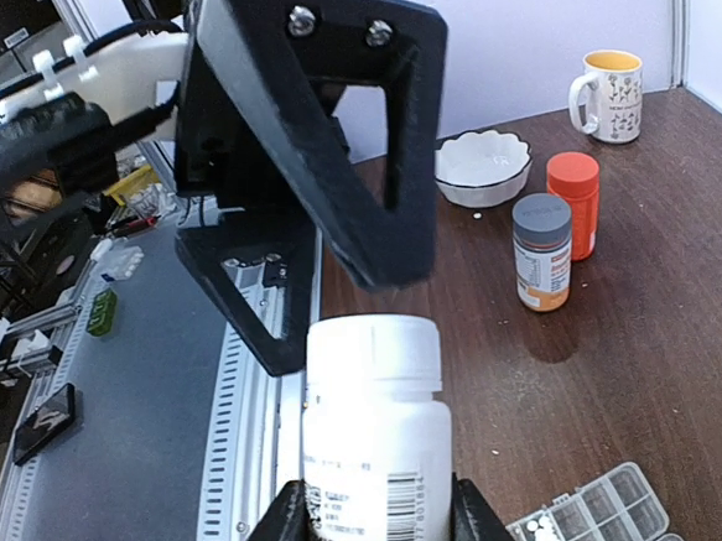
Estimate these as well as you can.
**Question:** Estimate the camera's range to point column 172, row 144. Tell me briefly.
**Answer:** Estimated at 0.709 meters.

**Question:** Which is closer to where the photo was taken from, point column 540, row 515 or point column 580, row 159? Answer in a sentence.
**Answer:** Point column 540, row 515 is in front.

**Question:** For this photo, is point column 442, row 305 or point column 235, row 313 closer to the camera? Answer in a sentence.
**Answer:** Point column 235, row 313 is closest.

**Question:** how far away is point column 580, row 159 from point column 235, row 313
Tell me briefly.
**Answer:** Estimated: 0.352 meters.

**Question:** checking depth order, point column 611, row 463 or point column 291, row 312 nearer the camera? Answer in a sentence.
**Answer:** The nearer one is point column 291, row 312.

